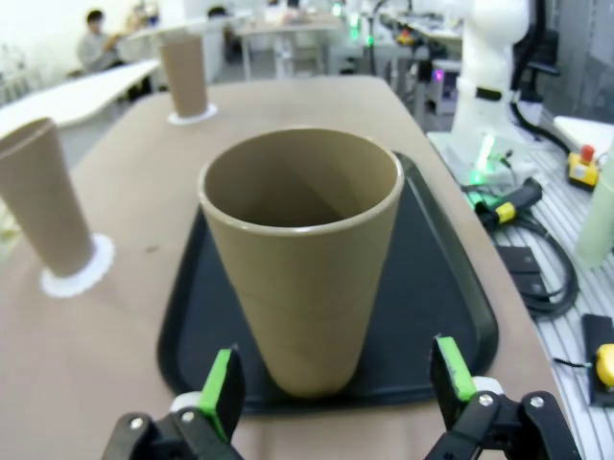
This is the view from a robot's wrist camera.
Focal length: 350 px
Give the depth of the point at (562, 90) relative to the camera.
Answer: 277.4 cm.
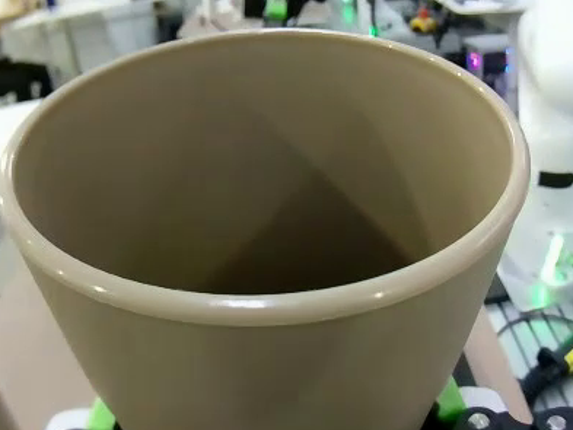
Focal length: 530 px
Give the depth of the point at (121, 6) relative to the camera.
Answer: 269.7 cm.
